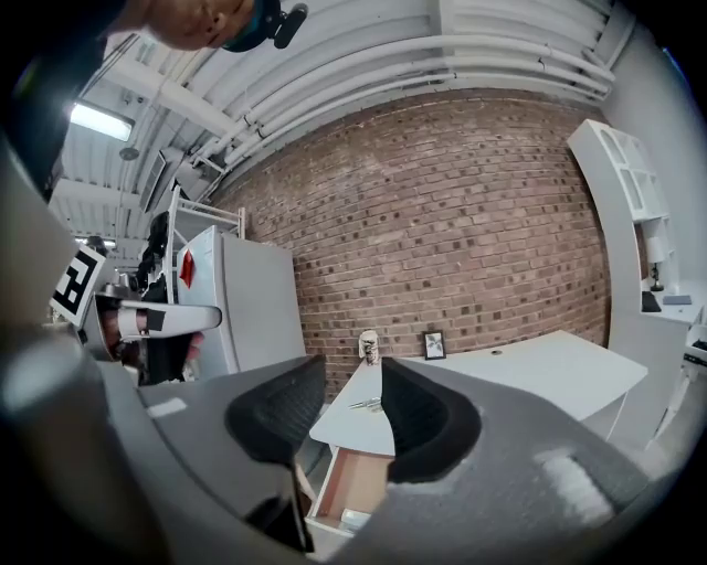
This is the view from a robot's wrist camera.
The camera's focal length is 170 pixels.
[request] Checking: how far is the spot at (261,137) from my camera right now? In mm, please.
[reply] Approximately 968 millimetres.
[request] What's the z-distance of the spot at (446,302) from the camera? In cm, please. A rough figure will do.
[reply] Approximately 79 centimetres.
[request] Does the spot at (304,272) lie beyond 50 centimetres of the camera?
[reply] Yes.
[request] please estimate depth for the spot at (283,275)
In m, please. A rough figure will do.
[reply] Approximately 0.93 metres.
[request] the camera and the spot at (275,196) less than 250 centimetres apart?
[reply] Yes.
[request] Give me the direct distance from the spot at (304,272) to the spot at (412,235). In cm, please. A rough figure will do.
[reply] Approximately 71 centimetres.
